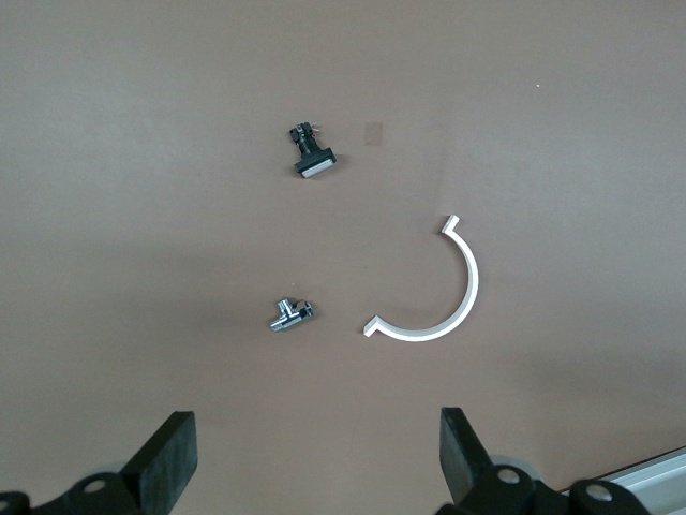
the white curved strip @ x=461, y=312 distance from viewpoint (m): 0.544
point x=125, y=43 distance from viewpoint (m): 0.528
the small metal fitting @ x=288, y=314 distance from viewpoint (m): 0.550
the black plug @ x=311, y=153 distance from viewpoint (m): 0.514
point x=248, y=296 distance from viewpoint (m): 0.566
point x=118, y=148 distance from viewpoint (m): 0.546
